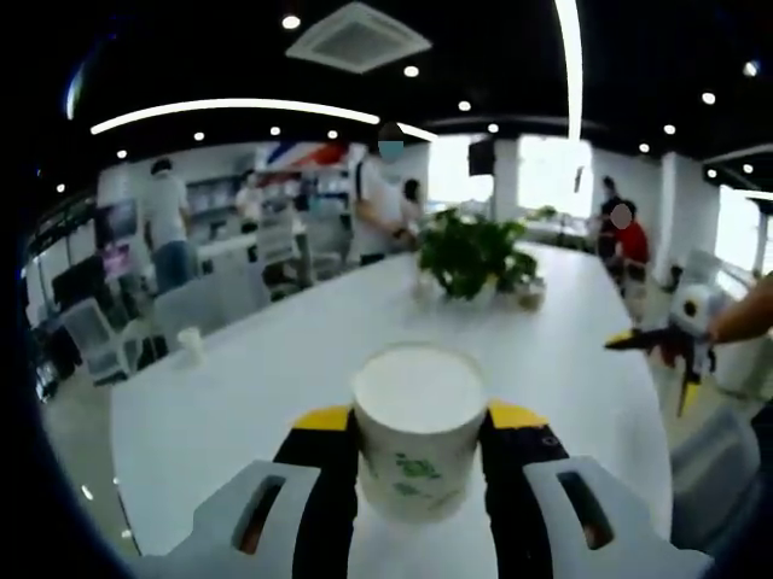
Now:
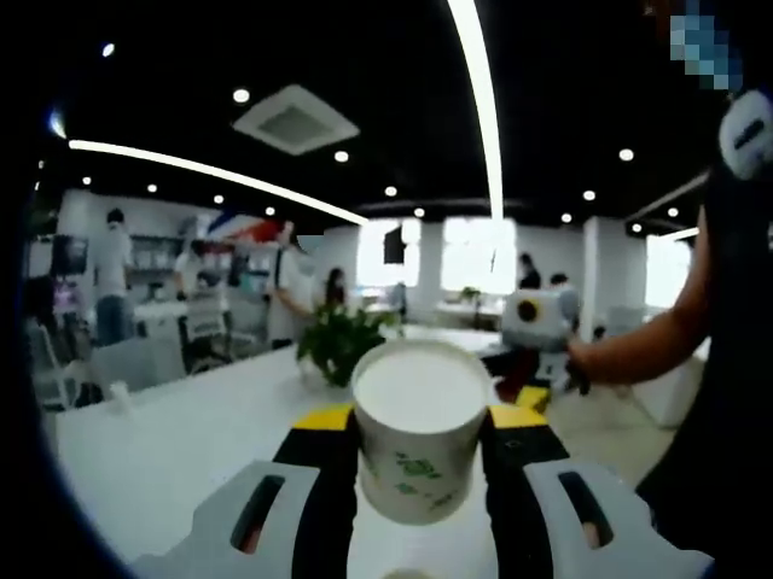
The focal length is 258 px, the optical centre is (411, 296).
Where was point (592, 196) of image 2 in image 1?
[672, 130]
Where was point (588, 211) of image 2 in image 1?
[667, 145]
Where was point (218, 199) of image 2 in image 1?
[274, 131]
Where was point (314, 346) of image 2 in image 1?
[432, 254]
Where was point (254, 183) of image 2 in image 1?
[314, 108]
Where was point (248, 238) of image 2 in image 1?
[311, 163]
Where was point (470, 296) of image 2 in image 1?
[549, 214]
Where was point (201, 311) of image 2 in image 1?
[269, 239]
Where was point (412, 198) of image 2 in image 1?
[487, 113]
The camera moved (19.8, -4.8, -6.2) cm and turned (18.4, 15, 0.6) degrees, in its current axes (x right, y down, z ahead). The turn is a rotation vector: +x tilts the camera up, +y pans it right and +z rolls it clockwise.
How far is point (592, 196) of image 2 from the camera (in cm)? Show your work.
In image 1: (672, 130)
Lens distortion: too large to triangulate
Depth: about 343.4 cm
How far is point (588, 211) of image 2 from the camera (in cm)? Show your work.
In image 1: (667, 145)
Lens distortion: too large to triangulate
Depth: about 409.0 cm
